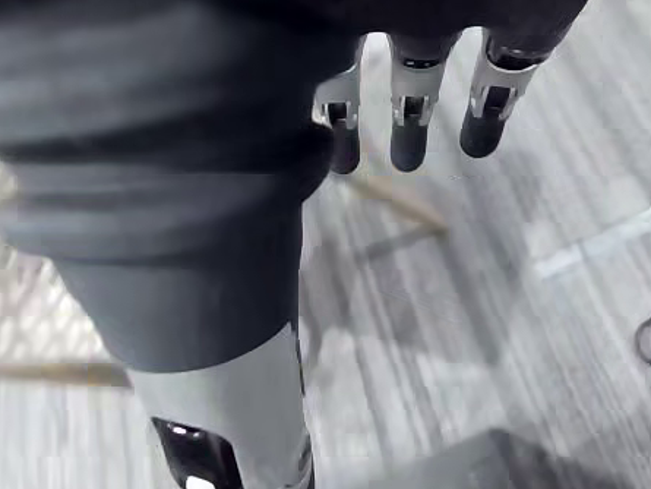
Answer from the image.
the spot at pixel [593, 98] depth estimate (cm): 57.8
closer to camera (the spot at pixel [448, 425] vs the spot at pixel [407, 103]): spot at pixel [407, 103]
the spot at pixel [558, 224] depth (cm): 56.7
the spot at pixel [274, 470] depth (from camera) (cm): 7.0
